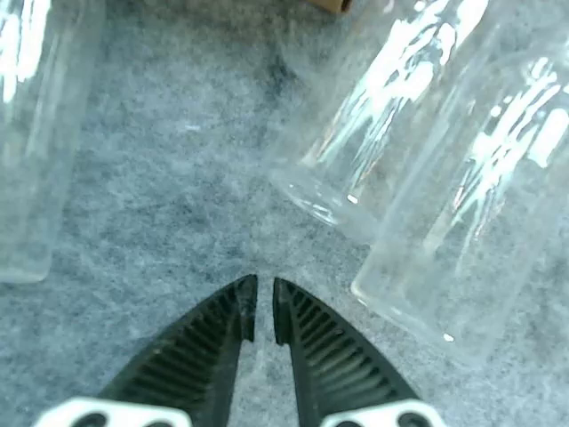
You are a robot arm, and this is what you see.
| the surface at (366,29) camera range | 14.3cm. |
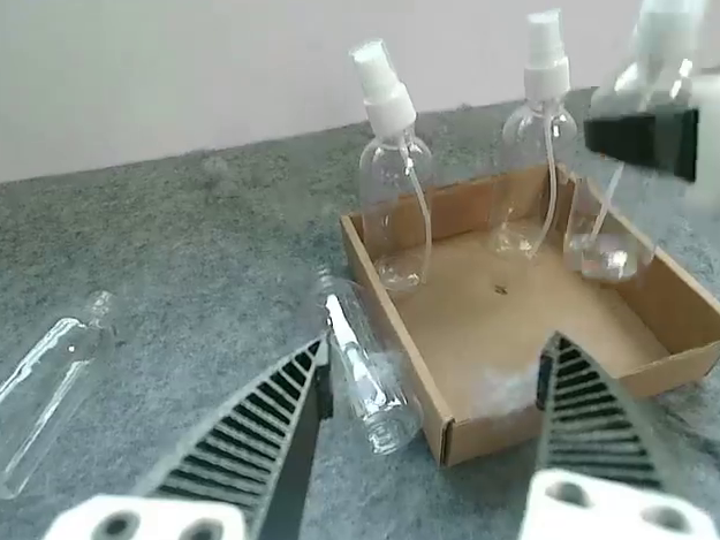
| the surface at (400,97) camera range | 25.0cm. |
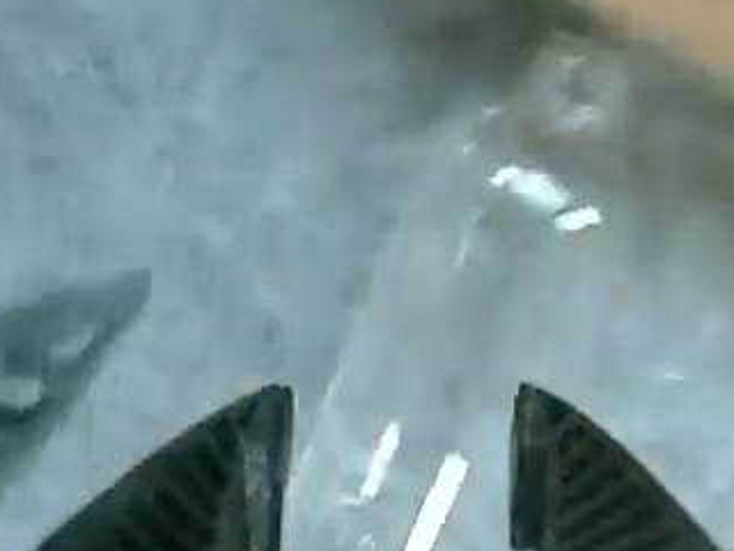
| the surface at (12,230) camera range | 21.3cm. |
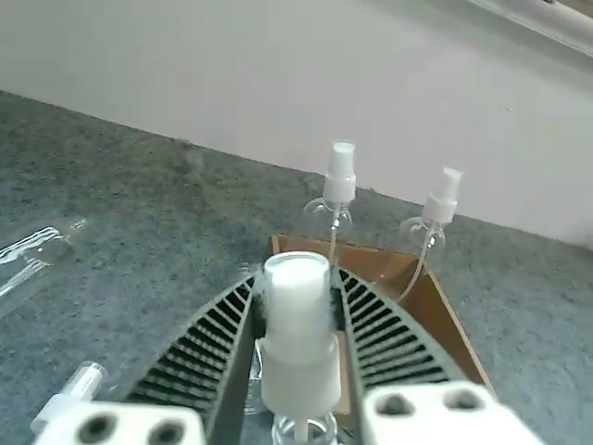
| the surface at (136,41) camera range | 41.8cm. |
